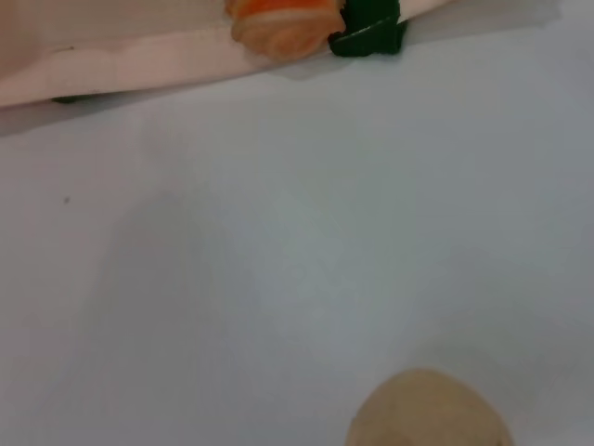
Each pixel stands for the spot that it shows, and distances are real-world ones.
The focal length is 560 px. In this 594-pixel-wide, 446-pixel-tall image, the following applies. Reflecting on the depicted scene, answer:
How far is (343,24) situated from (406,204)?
9.0cm

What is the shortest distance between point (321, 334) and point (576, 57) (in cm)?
17.5

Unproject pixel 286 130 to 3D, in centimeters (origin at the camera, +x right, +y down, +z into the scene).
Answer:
(-0.8, -4.6, 27.5)

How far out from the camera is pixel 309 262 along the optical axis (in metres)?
0.252

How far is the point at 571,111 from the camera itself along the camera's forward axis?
0.843ft

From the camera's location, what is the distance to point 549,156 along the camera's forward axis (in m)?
0.251

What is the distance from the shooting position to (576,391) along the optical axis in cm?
21.9

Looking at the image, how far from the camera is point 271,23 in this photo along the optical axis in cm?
25.4

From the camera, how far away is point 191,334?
24.8 centimetres

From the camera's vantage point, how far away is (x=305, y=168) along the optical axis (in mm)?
267

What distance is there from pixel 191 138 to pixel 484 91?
0.143 m

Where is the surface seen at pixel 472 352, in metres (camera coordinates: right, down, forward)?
(0.069, 0.052, 0.229)

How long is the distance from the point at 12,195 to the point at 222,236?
0.113 metres

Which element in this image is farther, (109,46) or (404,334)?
(109,46)

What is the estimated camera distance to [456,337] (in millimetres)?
232

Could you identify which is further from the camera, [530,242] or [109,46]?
[109,46]

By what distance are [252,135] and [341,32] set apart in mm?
64

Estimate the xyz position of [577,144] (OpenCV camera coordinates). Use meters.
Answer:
(0.122, -0.035, 0.251)

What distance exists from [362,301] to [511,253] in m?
0.066

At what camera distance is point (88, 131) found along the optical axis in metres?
0.292

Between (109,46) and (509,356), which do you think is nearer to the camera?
(509,356)
